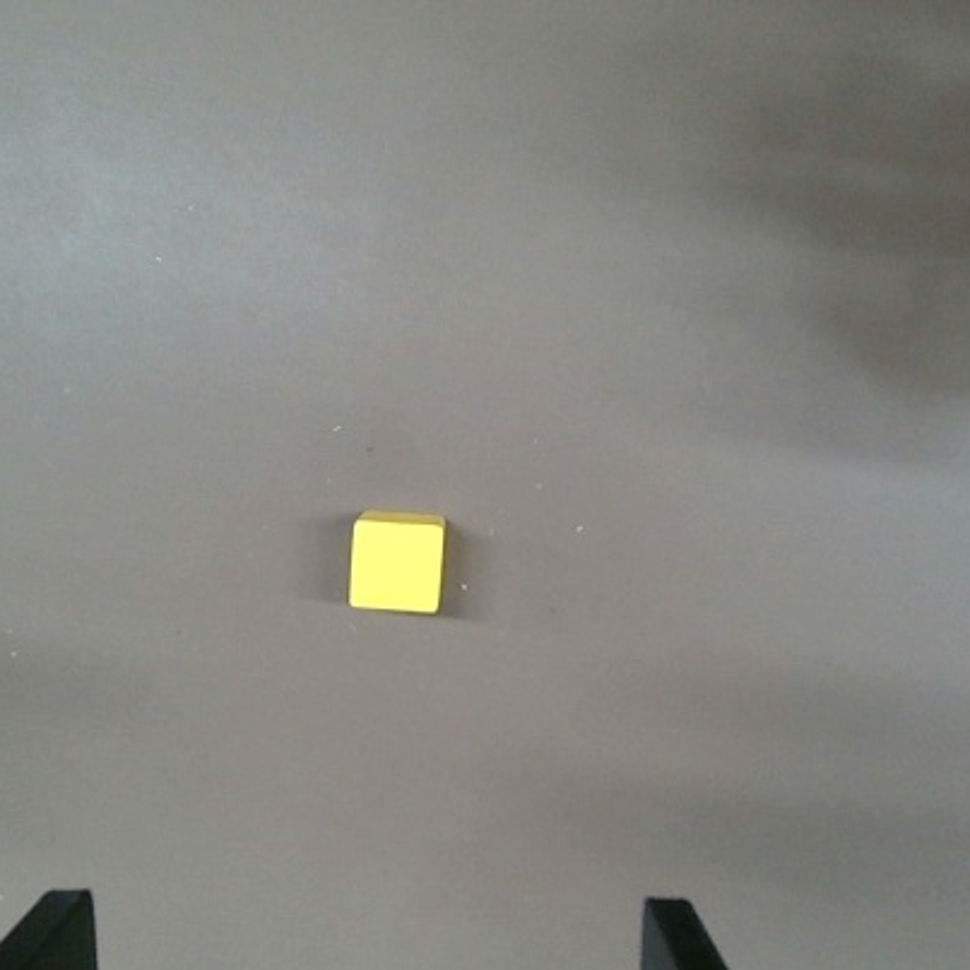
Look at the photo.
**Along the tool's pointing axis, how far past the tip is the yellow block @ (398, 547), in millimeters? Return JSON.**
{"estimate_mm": 357}

